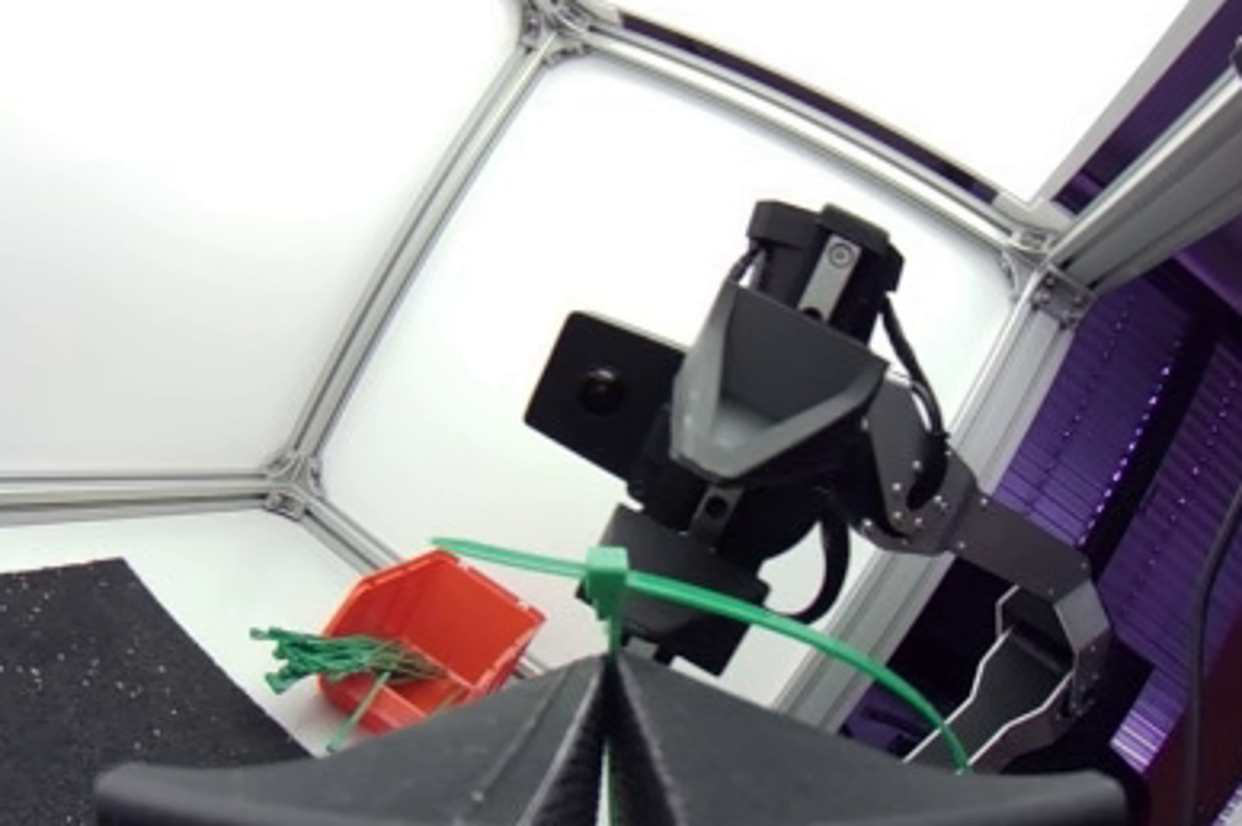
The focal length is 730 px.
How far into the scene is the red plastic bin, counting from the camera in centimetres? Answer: 77.3 cm
